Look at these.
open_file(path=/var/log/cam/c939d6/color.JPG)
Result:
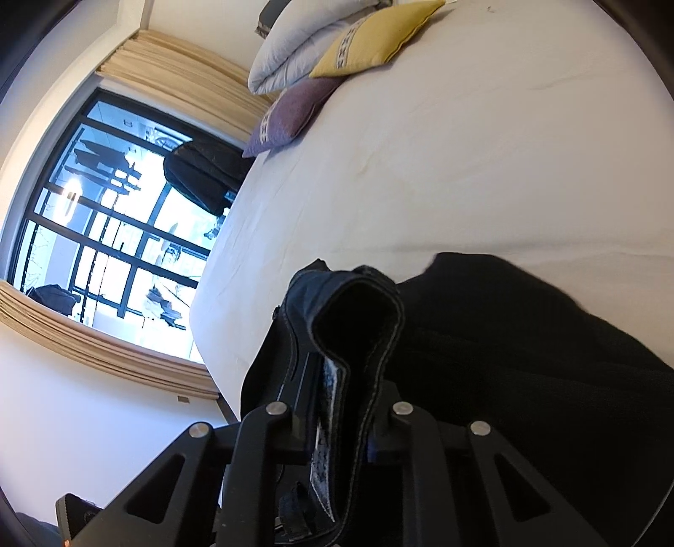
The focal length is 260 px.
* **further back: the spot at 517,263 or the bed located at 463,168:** bed located at 463,168
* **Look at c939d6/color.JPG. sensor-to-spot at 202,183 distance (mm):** 1561
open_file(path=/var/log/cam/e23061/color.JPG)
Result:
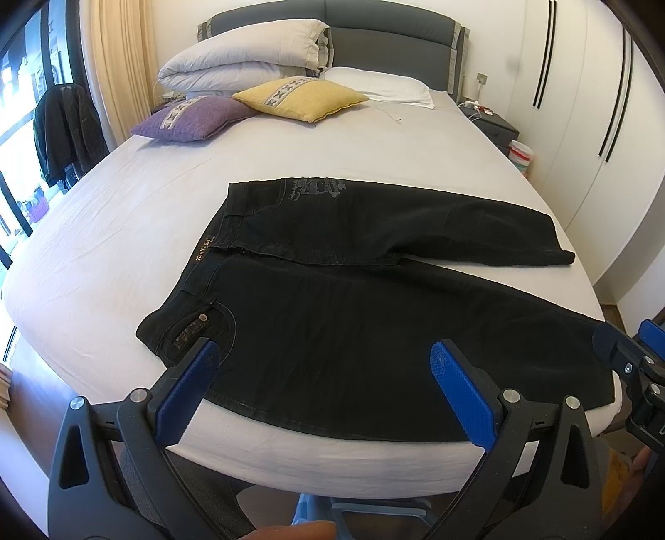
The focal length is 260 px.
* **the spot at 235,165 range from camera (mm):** 602
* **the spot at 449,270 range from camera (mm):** 358
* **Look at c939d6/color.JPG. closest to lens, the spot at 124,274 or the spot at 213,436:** spot at 213,436
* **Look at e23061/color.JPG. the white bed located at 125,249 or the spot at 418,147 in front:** white bed located at 125,249
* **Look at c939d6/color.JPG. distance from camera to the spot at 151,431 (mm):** 1031
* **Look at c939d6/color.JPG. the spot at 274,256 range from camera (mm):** 508
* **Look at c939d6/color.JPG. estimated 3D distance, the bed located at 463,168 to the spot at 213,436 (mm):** 293
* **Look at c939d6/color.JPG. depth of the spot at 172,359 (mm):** 1537
